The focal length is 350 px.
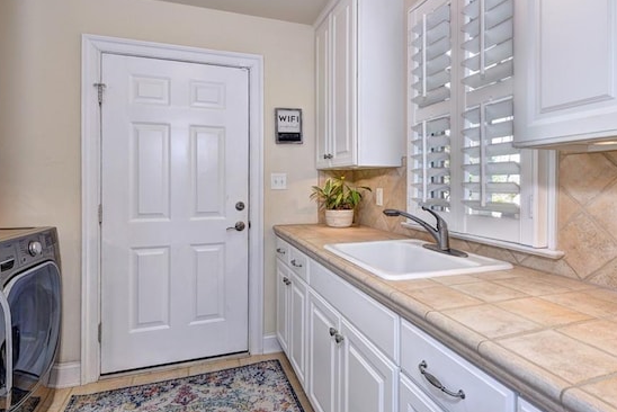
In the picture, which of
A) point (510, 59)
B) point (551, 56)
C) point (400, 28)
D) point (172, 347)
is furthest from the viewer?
point (172, 347)

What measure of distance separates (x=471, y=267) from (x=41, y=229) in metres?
2.14

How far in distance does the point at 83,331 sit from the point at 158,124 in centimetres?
134

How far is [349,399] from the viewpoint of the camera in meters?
1.28

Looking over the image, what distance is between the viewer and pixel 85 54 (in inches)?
83.4

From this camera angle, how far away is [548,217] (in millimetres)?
1158

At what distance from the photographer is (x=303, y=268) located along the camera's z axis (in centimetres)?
184

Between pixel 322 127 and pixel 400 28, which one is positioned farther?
pixel 322 127

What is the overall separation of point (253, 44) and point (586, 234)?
2.21 m

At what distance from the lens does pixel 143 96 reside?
2241 millimetres

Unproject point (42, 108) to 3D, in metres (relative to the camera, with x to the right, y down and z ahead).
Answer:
(-1.52, -0.56, 2.07)

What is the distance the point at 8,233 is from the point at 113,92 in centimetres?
96

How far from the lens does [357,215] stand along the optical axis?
254 centimetres

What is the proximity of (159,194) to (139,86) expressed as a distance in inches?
26.7

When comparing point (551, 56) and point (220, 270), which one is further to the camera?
point (220, 270)

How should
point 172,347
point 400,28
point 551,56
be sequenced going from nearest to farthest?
1. point 551,56
2. point 400,28
3. point 172,347

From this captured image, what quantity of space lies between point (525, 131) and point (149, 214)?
209cm

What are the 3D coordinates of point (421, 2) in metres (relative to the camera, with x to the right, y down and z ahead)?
(0.56, -1.00, 1.73)

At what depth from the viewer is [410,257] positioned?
1681 millimetres

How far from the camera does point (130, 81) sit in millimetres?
2212

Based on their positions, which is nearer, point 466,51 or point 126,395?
point 466,51

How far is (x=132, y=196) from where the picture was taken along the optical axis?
2238mm

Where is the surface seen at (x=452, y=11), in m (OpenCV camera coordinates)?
(0.62, -0.83, 1.52)
